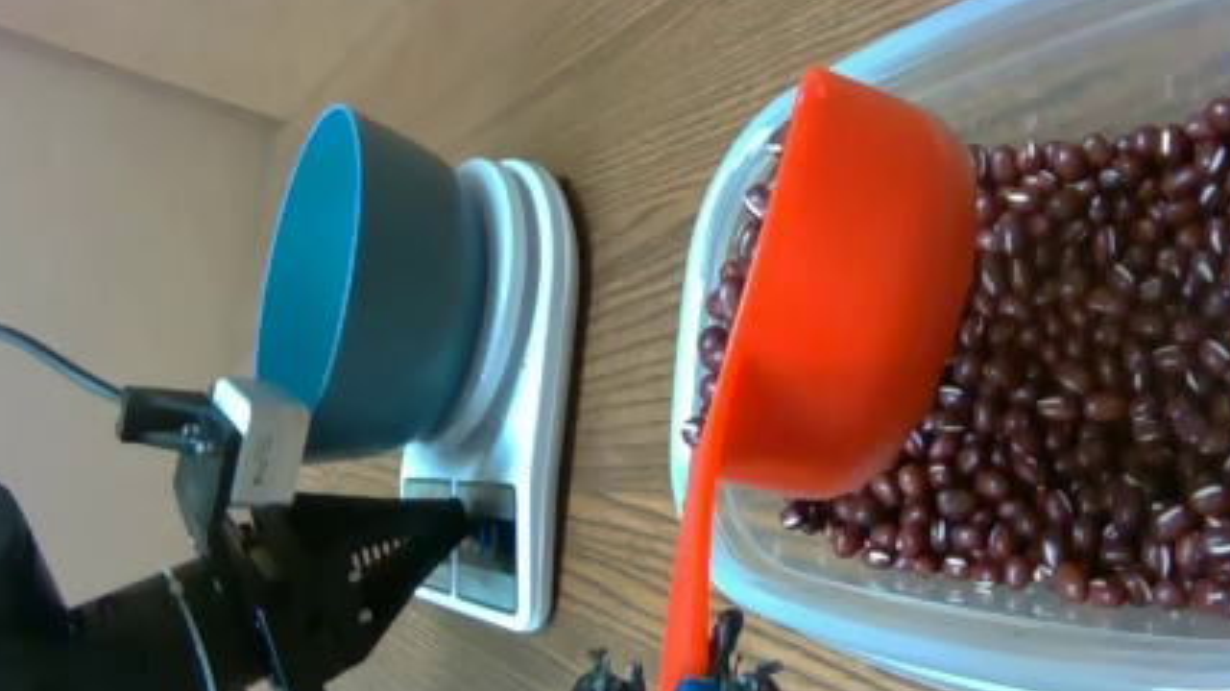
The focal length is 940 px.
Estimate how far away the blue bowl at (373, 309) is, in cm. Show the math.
True span ≈ 13.6 cm
Edges: (336, 455), (411, 141)
Span in pixels = √((411 - 336)² + (455 - 141)²) = 323 px
Depth = focal length · true span / span in pixels = 940 · 13.6 / 323 = 39.6 cm
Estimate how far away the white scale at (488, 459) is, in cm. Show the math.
True span ≈ 21.0 cm
Edges: (470, 615), (508, 162)
Span in pixels = √((508 - 470)² + (615 - 162)²) = 455 px
Depth = focal length · true span / span in pixels = 940 · 21.0 / 455 = 43.4 cm
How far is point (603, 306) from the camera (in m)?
0.409
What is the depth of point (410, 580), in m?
0.407
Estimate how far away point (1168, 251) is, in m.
0.178
